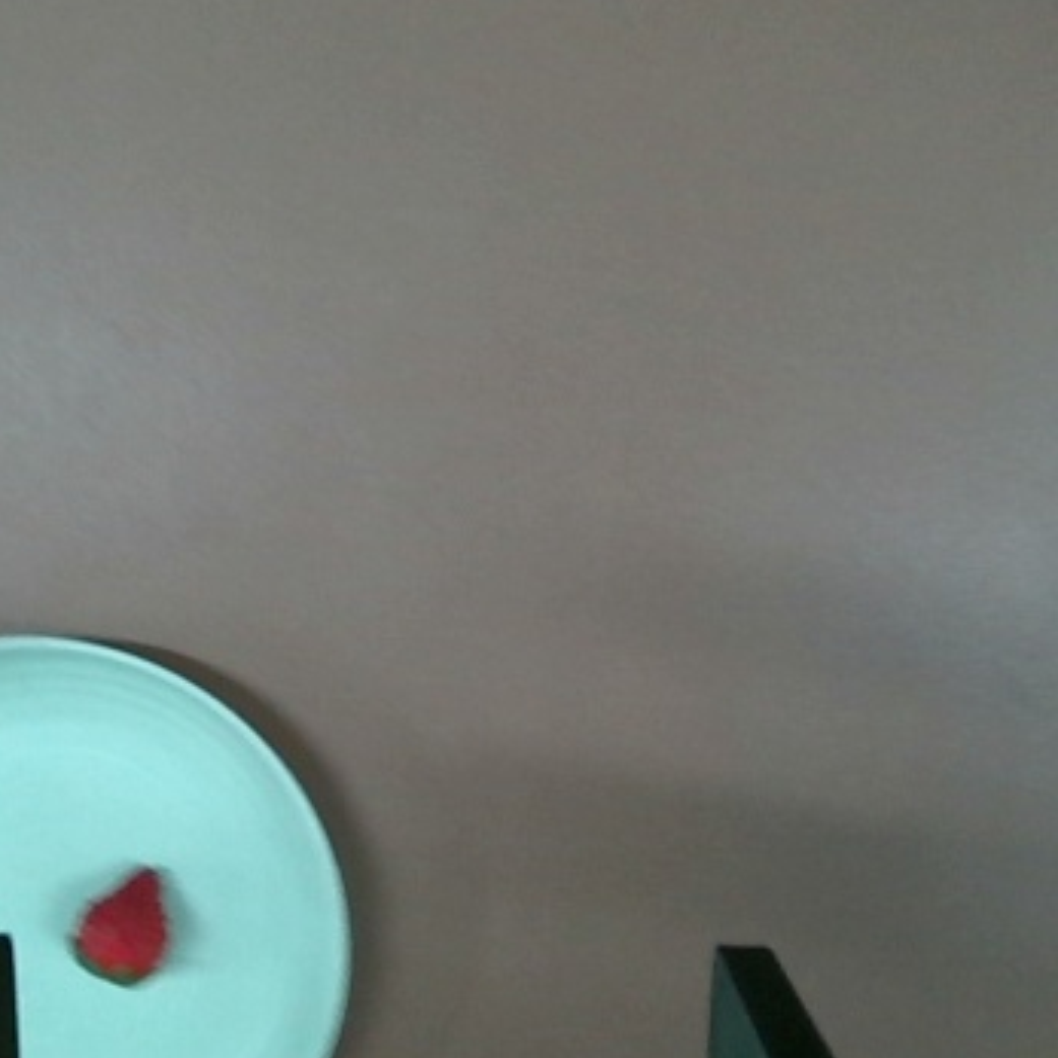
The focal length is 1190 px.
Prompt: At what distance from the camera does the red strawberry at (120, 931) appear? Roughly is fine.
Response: 0.38 m

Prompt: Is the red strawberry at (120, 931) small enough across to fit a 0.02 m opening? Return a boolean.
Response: False

